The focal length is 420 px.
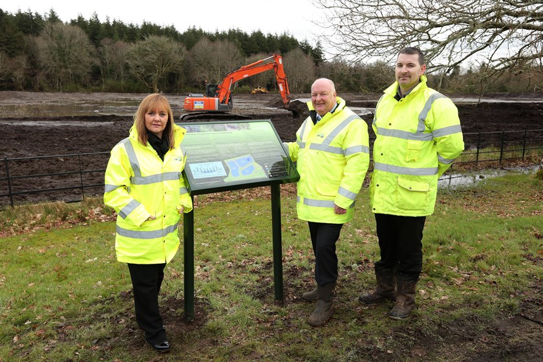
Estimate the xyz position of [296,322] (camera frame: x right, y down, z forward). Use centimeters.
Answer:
(24, 137, 403)

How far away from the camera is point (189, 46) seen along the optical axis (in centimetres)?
7838

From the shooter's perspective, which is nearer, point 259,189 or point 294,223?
point 294,223

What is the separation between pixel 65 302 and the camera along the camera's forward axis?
455cm

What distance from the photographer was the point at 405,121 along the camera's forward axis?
373 centimetres

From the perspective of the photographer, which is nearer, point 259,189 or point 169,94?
point 259,189

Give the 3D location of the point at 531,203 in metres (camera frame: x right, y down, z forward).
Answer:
(5.75, 0.51, 9.20)

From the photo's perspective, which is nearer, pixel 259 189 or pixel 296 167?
pixel 296 167

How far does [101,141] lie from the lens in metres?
17.1

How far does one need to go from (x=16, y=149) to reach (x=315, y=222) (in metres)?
14.5

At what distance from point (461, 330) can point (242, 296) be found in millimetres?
2202

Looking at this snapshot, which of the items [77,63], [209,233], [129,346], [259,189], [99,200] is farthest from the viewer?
[77,63]

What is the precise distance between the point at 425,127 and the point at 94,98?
177 feet

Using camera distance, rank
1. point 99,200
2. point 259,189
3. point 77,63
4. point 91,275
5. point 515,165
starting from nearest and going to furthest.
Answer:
1. point 91,275
2. point 99,200
3. point 259,189
4. point 515,165
5. point 77,63

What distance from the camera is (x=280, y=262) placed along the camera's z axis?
4.42 meters

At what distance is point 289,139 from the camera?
1861cm

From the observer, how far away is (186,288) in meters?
4.05

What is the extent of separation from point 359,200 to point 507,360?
21.4ft

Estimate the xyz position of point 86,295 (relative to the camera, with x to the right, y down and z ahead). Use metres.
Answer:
(-2.10, 1.30, 4.73)

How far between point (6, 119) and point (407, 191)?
2628 cm

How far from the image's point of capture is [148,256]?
3373mm

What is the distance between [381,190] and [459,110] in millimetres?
31573

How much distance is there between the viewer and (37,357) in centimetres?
357
